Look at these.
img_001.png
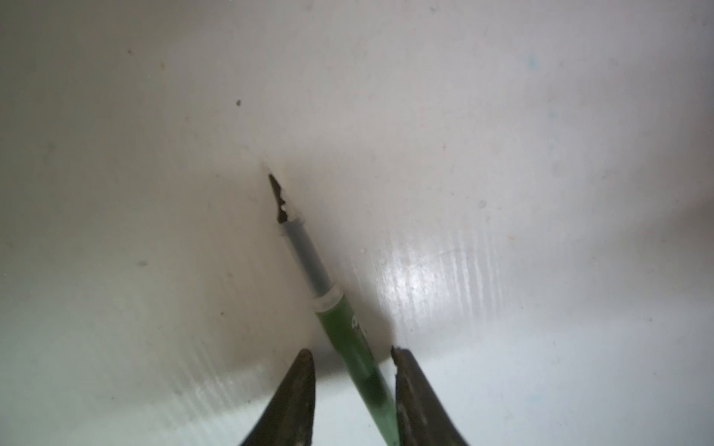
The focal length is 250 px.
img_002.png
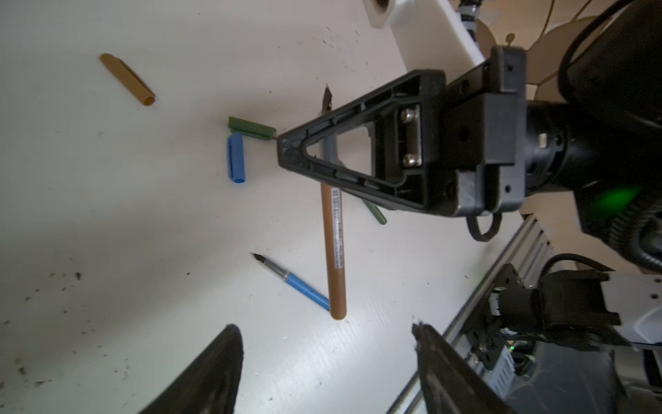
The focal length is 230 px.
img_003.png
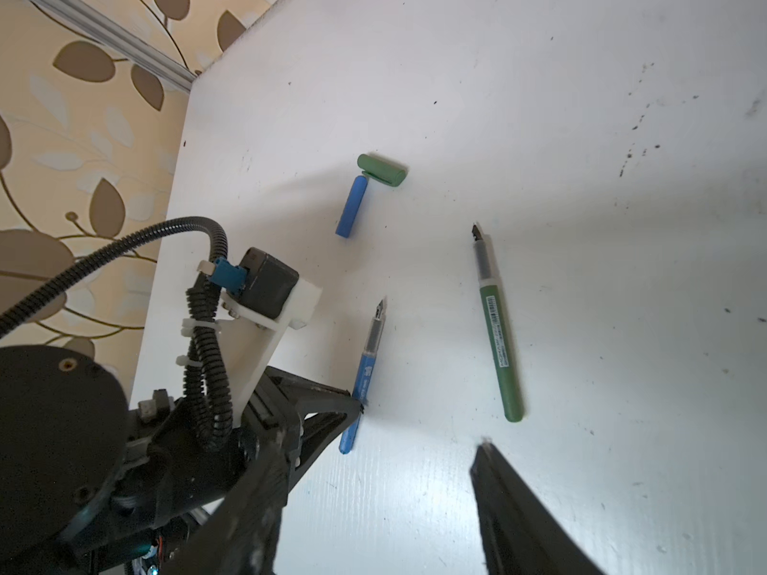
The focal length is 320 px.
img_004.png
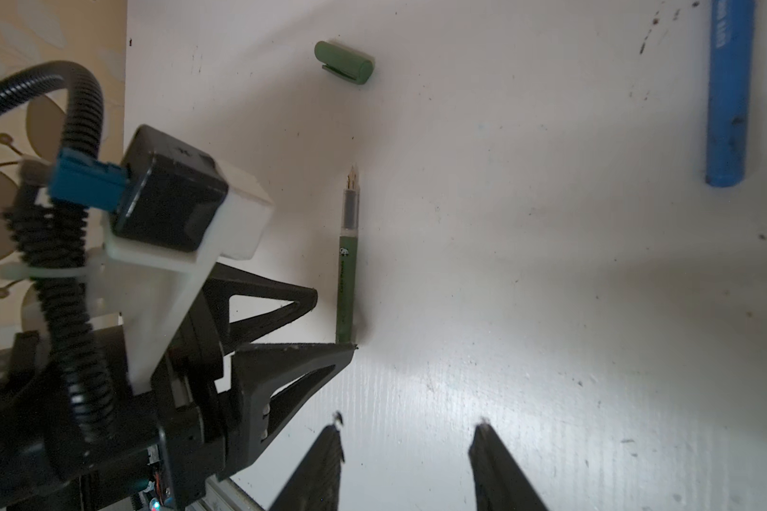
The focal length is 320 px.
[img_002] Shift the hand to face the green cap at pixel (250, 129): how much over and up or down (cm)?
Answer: Roughly 9.6 centimeters left and 4.0 centimeters up.
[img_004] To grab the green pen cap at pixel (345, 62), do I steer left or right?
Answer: Left, judging by the image.
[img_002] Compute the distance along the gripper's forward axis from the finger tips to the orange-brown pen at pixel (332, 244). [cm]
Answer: 4.7 centimeters from the fingertips.
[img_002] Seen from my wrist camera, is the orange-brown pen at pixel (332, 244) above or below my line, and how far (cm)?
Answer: Looks like 1.1 centimeters up.
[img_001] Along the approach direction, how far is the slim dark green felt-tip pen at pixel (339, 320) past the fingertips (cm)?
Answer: Close to 0.6 centimeters.
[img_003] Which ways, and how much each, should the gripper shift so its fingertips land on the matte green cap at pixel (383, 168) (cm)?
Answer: Head 0.7 centimeters right, 4.0 centimeters up and 24.2 centimeters forward.
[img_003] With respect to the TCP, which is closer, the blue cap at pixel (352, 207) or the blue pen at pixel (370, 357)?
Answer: The blue pen is closer.
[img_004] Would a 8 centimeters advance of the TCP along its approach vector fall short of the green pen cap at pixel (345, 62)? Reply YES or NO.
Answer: YES
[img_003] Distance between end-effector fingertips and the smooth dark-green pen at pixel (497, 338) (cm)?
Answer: 13.5 centimeters.
